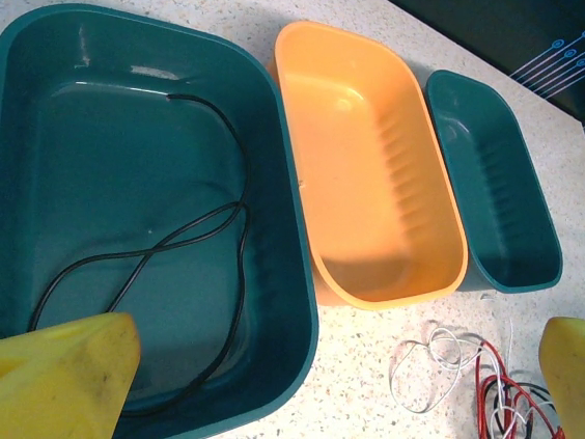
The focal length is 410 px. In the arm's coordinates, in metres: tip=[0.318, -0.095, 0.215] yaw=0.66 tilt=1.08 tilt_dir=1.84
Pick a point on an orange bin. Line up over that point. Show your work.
Orange bin: pixel (388, 244)
Where the gripper would land: (144, 373)
Offset right in the image: about 0.196 m
Offset up in the image: about 0.121 m
Image right, in the arm's axes = (cos(yaw), sin(yaw)) = (cos(0.66), sin(0.66)) = (0.790, 0.613)
Image up, in the arm's axes = (-sin(yaw), cos(yaw)) = (-0.613, 0.790)
Move = offset right * image right + offset up * image up = 0.196 * (0.790, 0.613) + 0.121 * (-0.613, 0.790) = (0.081, 0.216) m
Goal = tip + move = (0.318, -0.095) + (0.081, 0.216) = (0.399, 0.121) m
Length of the move = sqrt(0.081^2 + 0.216^2) = 0.231 m
Already lined up (within 0.02 m)? 0.231 >= 0.02, so no
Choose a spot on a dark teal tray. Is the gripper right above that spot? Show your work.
Dark teal tray: pixel (109, 164)
Where the gripper would land: (144, 373)
Offset right in the image: about -0.050 m
Offset up in the image: about 0.128 m
Image right, in the arm's axes = (cos(yaw), sin(yaw)) = (cos(0.66), sin(0.66)) = (0.790, 0.613)
Image up, in the arm's axes = (-sin(yaw), cos(yaw)) = (-0.613, 0.790)
Move = offset right * image right + offset up * image up = -0.050 * (0.790, 0.613) + 0.128 * (-0.613, 0.790) = (-0.118, 0.070) m
Goal = tip + move = (0.318, -0.095) + (-0.118, 0.070) = (0.200, -0.025) m
Length of the move = sqrt((-0.118)^2 + 0.070^2) = 0.137 m
Lined up (within 0.02 m)? 0.137 >= 0.02, so no
